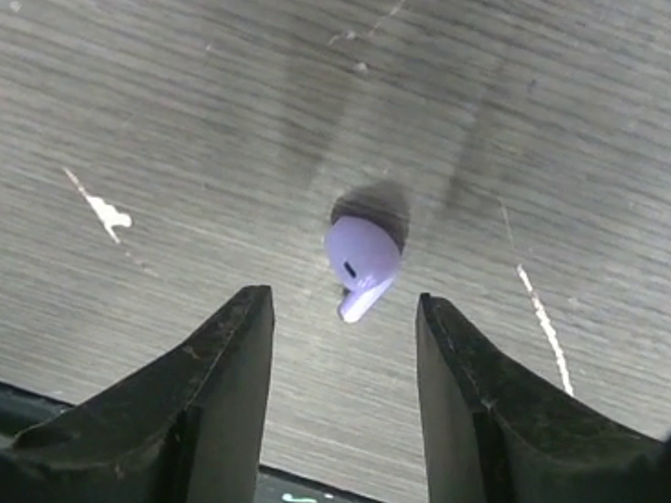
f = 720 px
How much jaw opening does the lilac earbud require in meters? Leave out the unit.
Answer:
0.014
